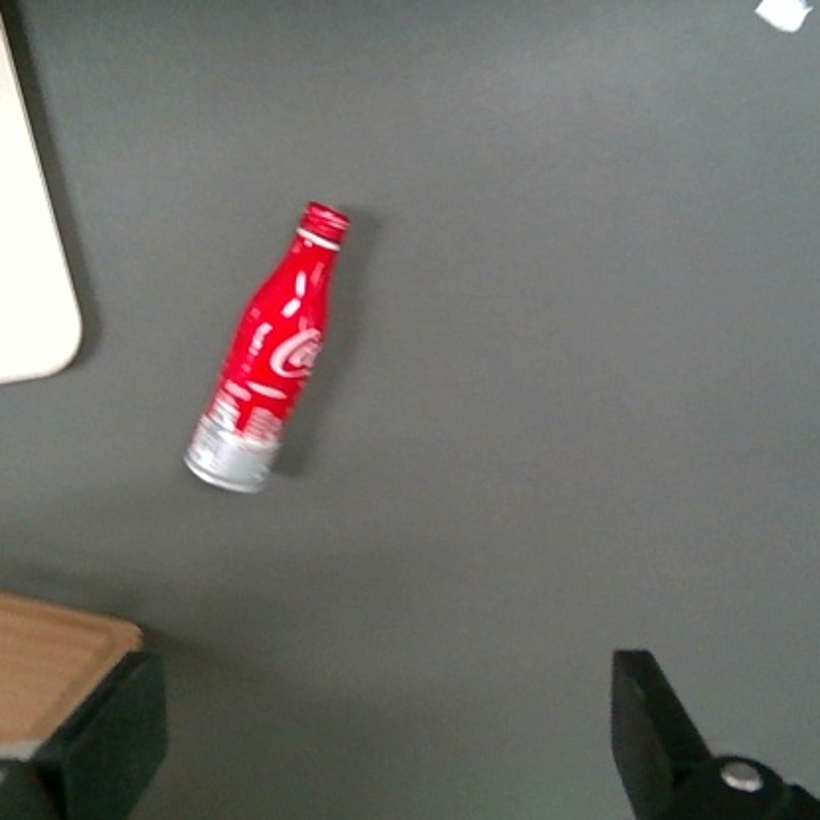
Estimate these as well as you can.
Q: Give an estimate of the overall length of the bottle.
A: My estimate is 7.3 inches.
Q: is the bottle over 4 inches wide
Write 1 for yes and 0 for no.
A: 0
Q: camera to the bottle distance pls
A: 18.0 inches or so.
